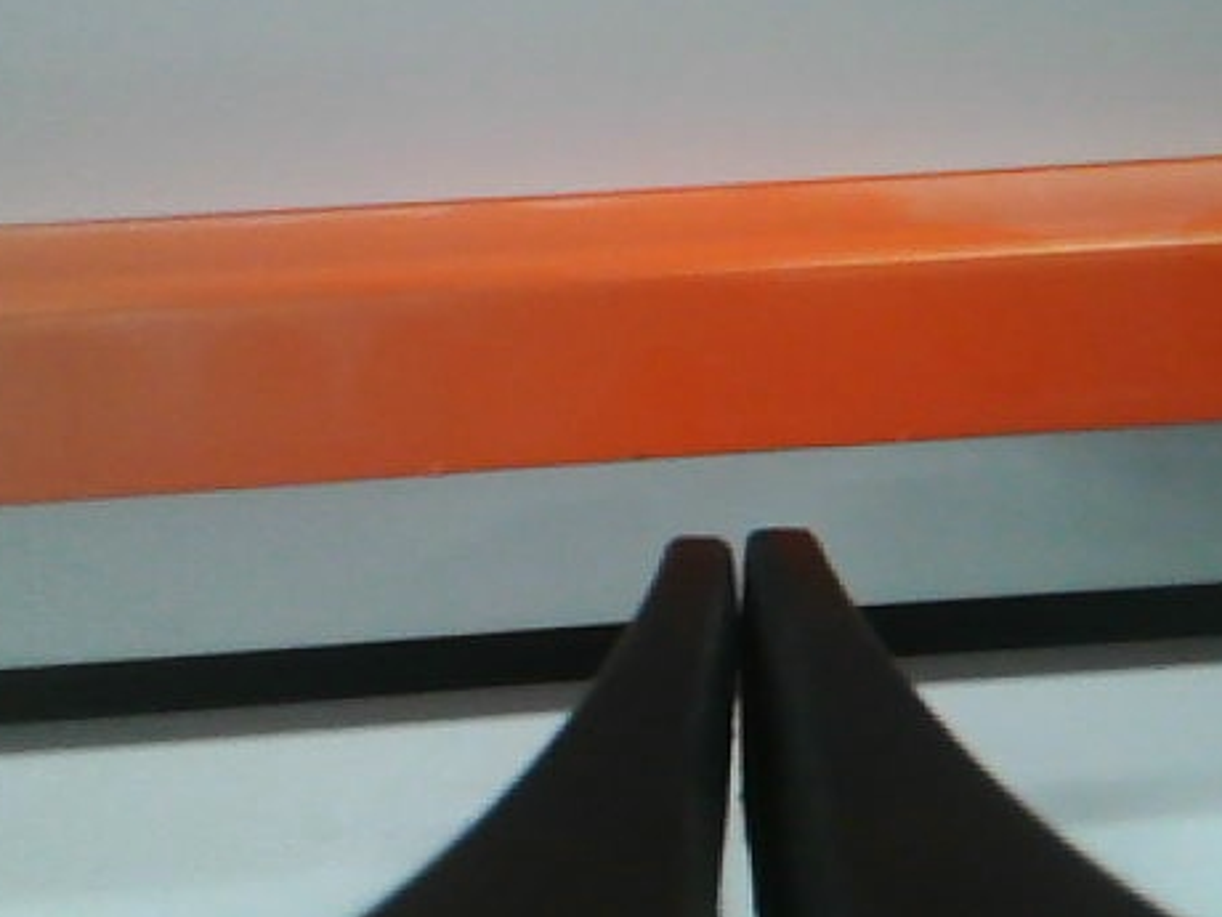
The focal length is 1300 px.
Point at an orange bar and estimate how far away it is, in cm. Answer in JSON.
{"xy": [423, 338], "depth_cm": 12.8}
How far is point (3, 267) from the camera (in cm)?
13.5
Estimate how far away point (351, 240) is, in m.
0.135
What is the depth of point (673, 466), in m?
0.153
